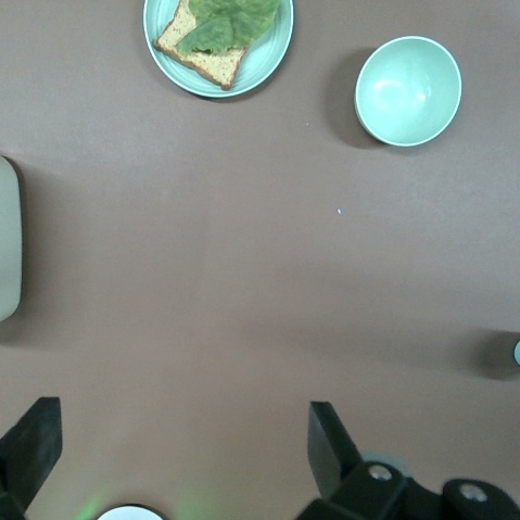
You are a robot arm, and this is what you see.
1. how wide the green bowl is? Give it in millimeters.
134 millimeters
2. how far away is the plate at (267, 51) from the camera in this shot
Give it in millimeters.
576 millimeters
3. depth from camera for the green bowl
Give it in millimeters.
570 millimeters
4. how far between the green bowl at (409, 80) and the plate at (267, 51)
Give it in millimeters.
198 millimeters
